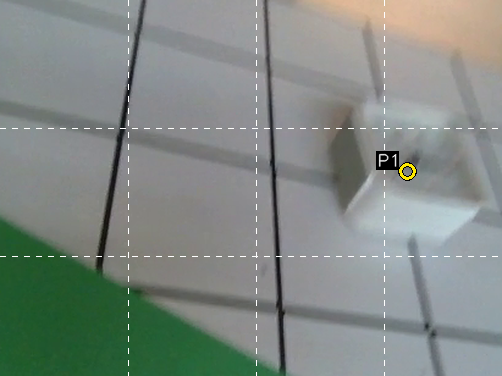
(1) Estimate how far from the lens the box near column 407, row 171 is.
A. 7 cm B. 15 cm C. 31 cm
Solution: C
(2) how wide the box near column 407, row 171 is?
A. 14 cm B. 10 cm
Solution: B
